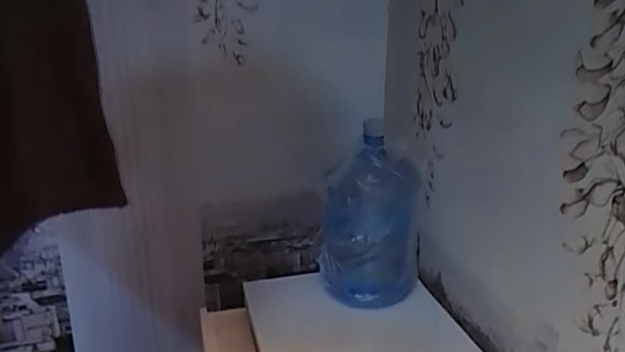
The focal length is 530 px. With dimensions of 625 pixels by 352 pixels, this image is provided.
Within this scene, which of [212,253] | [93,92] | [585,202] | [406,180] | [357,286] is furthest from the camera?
[93,92]

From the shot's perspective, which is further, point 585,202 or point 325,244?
point 325,244

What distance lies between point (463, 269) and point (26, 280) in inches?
58.67

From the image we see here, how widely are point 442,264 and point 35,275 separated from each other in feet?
4.62

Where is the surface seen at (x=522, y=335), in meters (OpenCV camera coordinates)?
(0.457, 0.348, 1.161)

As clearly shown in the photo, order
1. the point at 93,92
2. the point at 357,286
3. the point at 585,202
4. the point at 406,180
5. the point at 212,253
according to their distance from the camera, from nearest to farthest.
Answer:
the point at 585,202 < the point at 357,286 < the point at 406,180 < the point at 212,253 < the point at 93,92

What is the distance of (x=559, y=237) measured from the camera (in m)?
1.04

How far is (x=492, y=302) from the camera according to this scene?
128.3 centimetres

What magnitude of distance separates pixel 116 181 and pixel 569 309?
1904 mm

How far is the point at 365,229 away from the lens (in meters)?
1.36

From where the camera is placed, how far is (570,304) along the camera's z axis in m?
1.03

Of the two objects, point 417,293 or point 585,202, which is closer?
point 585,202

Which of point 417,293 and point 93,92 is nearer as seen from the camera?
point 417,293

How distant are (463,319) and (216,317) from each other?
695mm

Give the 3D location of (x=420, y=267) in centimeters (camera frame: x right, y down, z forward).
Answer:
(30.7, 26.0, 151.3)

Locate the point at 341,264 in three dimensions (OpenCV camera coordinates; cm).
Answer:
(7.9, 24.1, 144.5)

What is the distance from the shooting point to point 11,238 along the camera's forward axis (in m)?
1.84

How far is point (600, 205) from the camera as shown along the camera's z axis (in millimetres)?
967

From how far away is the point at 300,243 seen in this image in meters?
1.87

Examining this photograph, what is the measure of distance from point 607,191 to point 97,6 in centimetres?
237.5

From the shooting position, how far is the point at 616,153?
3.106 feet

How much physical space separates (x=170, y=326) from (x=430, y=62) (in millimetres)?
1367

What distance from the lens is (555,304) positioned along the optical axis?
1065 millimetres
